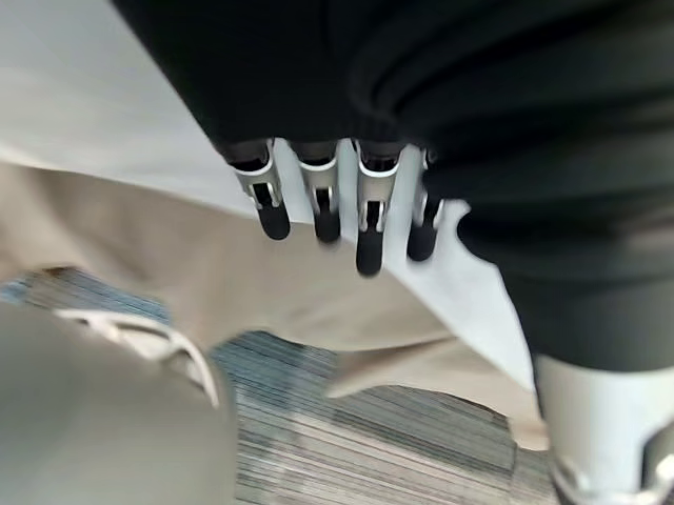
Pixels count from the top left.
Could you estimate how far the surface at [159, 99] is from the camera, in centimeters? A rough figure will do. approximately 13 centimeters
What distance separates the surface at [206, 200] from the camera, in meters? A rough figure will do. approximately 0.16 meters
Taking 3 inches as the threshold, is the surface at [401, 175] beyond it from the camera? yes
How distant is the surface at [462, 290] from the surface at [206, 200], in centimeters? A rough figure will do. approximately 14 centimeters
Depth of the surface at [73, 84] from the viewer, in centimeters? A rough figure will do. approximately 13 centimeters
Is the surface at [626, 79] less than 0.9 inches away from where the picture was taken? no
